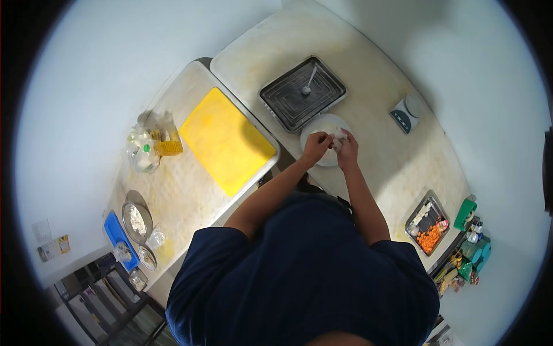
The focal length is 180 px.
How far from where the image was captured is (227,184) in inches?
30.31

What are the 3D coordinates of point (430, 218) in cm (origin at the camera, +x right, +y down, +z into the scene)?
(81.0, 25.8, 72.6)

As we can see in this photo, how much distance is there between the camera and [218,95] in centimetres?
72.4

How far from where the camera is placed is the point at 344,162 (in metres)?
0.561

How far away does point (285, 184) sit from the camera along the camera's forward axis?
482 mm

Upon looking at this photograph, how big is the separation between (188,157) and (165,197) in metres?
0.294

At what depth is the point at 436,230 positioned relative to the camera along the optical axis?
28.21 inches

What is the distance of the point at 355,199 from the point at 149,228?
1.107 metres

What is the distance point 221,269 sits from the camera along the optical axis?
22.5 centimetres

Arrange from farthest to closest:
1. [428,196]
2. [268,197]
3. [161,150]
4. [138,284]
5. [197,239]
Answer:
1. [138,284]
2. [428,196]
3. [161,150]
4. [268,197]
5. [197,239]

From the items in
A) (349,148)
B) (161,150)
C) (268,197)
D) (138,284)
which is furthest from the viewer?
(138,284)

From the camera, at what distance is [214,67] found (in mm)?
713

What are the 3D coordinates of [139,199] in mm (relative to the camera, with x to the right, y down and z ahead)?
(-937, 174, 827)

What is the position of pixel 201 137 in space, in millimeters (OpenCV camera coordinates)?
(-402, -164, 751)

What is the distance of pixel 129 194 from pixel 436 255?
2.037 metres

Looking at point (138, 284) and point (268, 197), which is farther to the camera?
point (138, 284)

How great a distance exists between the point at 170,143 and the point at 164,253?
715 millimetres

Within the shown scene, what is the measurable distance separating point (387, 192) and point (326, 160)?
1.156ft

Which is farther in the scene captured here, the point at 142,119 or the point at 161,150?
the point at 142,119

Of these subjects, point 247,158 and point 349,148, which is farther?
point 247,158

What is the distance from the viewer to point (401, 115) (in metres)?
0.696

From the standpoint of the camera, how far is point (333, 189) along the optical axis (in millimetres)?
766

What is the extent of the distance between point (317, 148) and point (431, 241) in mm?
900
